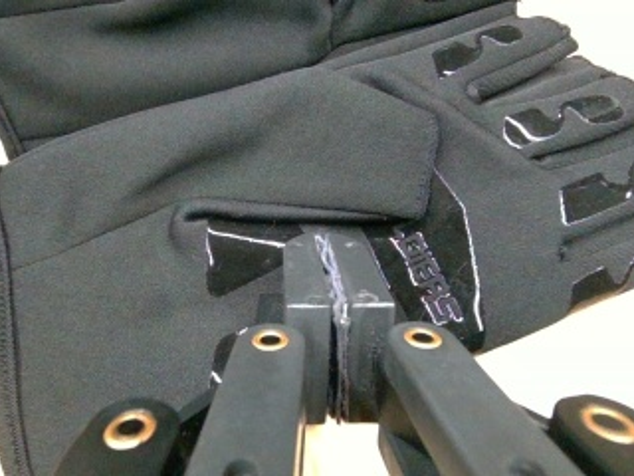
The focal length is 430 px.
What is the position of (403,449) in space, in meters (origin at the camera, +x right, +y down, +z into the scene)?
(0.013, 0.032, 0.066)

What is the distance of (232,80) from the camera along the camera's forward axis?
16.5 cm

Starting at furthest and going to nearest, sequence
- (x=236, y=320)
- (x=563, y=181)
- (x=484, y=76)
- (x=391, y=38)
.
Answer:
(x=391, y=38) > (x=484, y=76) > (x=563, y=181) > (x=236, y=320)

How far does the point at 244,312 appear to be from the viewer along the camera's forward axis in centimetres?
10.3

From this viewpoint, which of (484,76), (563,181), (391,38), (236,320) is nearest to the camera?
(236,320)

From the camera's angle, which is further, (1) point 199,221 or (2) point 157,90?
(2) point 157,90

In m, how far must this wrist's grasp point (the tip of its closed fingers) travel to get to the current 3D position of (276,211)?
0.018

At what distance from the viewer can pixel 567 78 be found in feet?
0.492

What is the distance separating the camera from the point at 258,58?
0.167 metres

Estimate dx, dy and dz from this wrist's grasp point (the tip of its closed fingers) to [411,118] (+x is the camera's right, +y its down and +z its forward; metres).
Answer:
(0.028, -0.042, 0.018)

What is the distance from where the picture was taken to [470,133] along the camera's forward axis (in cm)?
13.3

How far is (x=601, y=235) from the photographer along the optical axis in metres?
0.118

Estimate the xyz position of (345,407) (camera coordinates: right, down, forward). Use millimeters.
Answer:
(5, 30, 77)

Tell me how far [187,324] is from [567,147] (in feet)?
0.387

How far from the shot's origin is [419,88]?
0.466ft

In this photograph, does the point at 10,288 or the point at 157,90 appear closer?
the point at 10,288

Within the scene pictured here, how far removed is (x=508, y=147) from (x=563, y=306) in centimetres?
4.8

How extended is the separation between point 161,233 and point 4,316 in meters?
0.043

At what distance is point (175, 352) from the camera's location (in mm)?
97

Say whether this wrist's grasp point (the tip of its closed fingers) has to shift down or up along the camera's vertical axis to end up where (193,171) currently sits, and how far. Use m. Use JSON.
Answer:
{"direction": "up", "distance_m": 0.025}

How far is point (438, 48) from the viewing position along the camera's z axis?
156 millimetres

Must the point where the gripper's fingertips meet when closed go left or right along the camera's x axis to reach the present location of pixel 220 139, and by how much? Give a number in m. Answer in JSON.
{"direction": "left", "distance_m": 0.027}

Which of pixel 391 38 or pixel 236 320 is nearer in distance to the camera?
pixel 236 320

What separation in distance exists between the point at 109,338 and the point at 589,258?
0.120 metres

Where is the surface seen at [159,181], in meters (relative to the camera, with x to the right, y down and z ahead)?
(-0.045, -0.016, 0.119)

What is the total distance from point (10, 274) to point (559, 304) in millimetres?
141
